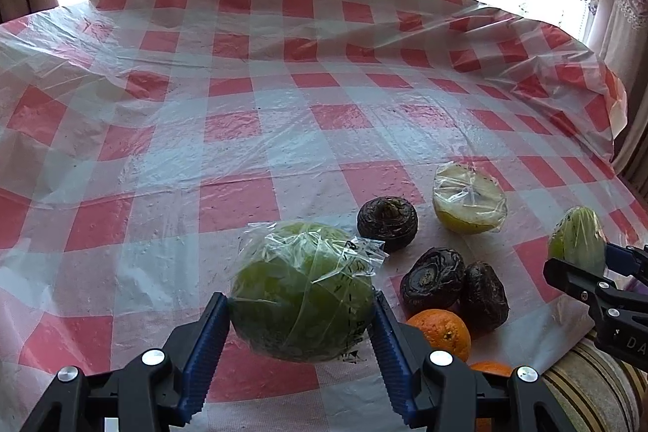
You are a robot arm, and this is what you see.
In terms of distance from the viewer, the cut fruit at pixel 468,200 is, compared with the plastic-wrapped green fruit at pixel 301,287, farther.
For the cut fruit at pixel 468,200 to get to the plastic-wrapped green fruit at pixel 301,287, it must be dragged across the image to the left.
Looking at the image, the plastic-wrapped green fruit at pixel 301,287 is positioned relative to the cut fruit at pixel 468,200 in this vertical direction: down.
